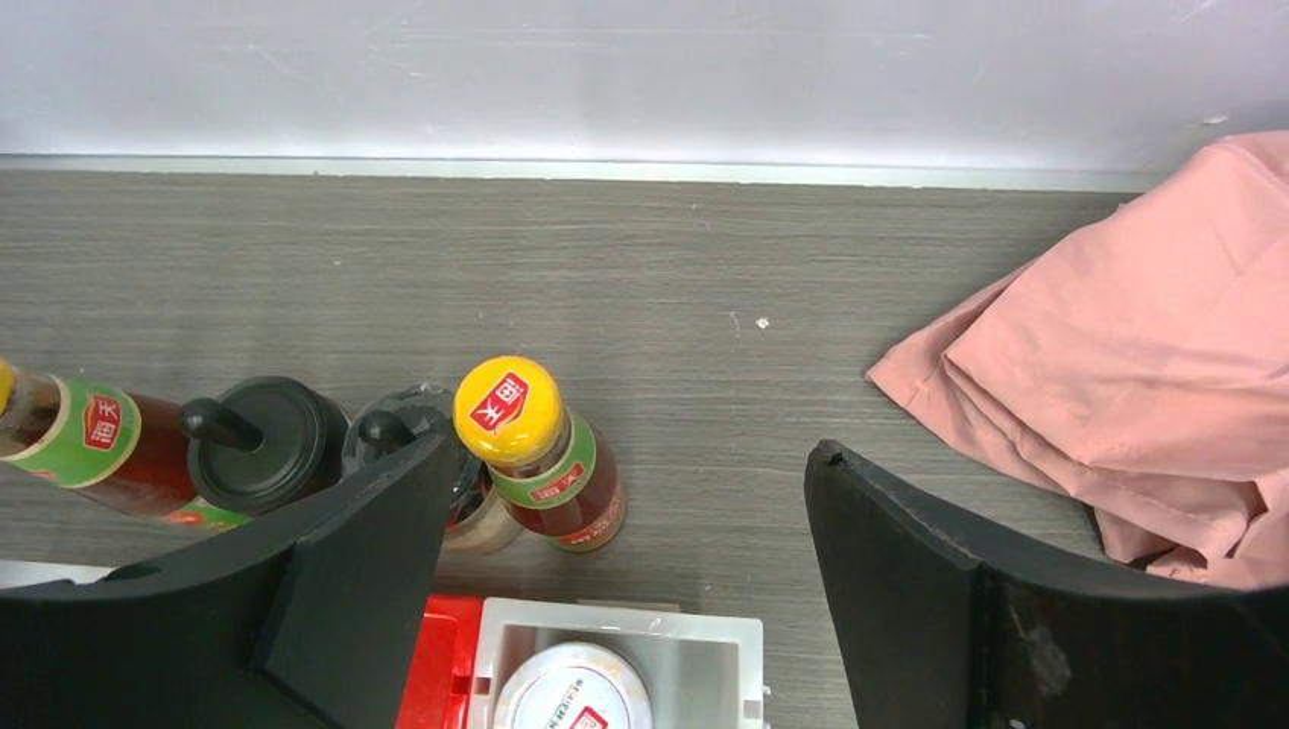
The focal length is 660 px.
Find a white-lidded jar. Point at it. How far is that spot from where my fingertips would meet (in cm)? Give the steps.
Where the fingertips would meet: at (623, 452), depth ~ 14.9 cm
White-lidded jar: at (575, 690), depth ~ 25.2 cm
Ahead = object depth - fingertip depth = 25.2 - 14.9 = 10.3 cm
Right of the fingertips ~ -2.0 cm
Down from the fingertips ~ 10.4 cm
Distance = sqrt(ahead**2 + right**2 + down**2) = sqrt(10.3**2 + (-2.0)**2 + 10.4**2) = 14.8 cm
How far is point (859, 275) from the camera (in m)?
0.421
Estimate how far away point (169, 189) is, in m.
0.468
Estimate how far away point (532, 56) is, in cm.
39.6
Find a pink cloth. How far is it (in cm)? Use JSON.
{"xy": [1098, 375], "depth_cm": 33.0}
